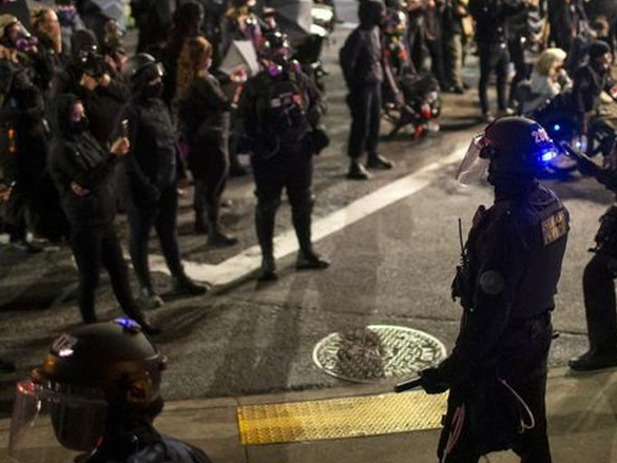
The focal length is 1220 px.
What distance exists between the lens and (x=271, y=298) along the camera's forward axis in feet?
29.2

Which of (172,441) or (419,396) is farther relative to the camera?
(419,396)

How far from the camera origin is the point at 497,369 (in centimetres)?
507

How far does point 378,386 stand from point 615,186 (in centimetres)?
187

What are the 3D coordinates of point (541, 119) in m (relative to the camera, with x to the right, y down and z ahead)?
(2.19, -1.05, 11.31)

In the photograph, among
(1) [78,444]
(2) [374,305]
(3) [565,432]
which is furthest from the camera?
(2) [374,305]

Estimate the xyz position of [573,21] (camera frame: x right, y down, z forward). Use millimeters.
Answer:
(3600, -2853, 16284)

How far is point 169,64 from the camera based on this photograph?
11.1 m

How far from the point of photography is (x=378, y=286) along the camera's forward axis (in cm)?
909

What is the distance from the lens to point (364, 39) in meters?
11.8

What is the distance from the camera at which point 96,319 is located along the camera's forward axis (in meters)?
8.55

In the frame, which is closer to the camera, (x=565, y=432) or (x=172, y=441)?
(x=172, y=441)

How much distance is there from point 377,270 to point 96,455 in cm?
620

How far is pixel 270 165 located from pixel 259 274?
2.91ft

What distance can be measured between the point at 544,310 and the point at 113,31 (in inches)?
242

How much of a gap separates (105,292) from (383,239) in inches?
93.2

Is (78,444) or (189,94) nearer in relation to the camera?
(78,444)

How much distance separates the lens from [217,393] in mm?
7382

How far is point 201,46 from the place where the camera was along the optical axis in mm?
9584

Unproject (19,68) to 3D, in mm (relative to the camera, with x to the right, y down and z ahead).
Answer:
(-2237, -1271, 9549)

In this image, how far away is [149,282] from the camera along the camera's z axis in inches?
348

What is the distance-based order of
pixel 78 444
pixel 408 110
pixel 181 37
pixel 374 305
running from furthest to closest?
pixel 408 110 → pixel 181 37 → pixel 374 305 → pixel 78 444

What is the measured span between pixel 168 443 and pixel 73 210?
15.1 feet
